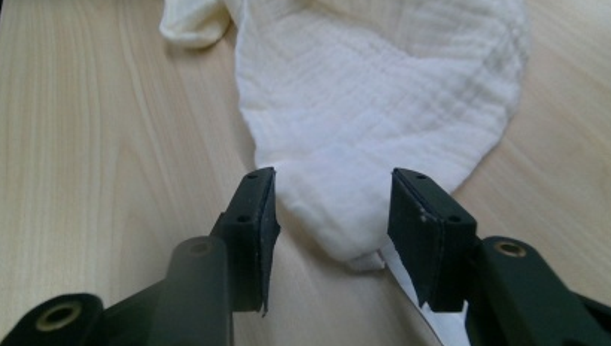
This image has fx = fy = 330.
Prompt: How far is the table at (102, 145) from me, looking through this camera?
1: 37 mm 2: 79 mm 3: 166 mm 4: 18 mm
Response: 3

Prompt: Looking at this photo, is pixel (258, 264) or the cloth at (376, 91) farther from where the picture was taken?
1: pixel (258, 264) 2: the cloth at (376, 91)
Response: 2

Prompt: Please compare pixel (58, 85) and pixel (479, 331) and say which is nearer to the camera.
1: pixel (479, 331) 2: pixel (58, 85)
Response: 1

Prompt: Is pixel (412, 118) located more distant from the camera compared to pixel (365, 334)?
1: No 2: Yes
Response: 2

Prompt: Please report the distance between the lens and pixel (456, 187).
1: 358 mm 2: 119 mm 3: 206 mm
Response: 2

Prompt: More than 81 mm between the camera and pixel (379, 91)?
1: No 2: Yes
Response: 2

